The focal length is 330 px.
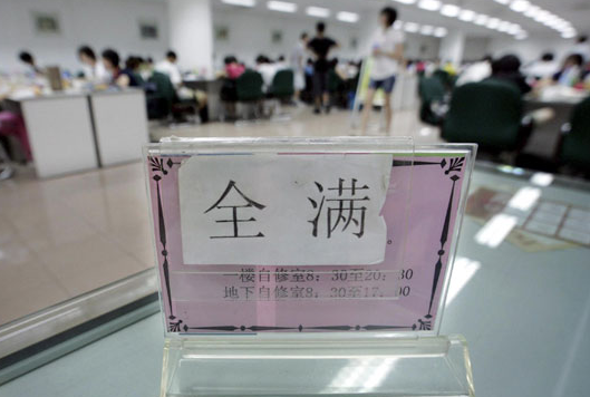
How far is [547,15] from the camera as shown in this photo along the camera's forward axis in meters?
14.1

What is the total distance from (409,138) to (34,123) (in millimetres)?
3280

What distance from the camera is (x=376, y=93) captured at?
4166 millimetres

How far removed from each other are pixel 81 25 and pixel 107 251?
12068mm

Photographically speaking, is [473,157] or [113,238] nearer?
[473,157]

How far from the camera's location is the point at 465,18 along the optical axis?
600 inches

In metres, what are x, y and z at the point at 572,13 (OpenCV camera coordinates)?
(10.82, -7.21, 13.44)

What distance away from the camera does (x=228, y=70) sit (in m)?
5.38

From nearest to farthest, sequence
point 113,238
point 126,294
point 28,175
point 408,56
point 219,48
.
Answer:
point 126,294, point 113,238, point 28,175, point 219,48, point 408,56

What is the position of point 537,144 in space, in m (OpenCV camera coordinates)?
(2.74, -0.61, 3.88)

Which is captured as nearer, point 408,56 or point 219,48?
point 219,48

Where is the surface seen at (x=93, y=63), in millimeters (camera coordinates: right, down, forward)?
(-2606, -1746, 4205)

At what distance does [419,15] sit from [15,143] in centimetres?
1541

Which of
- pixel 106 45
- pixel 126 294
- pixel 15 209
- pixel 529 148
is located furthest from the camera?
pixel 106 45

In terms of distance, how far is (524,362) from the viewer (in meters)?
0.58

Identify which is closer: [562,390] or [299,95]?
[562,390]

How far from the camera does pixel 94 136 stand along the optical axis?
3.05m

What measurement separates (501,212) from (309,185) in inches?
39.4

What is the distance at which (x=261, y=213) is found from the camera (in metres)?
0.43

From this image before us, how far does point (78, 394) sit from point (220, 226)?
373 mm

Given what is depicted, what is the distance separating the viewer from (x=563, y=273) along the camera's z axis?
832 mm

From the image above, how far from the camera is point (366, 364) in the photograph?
1.87 feet

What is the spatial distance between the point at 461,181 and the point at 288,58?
17121mm
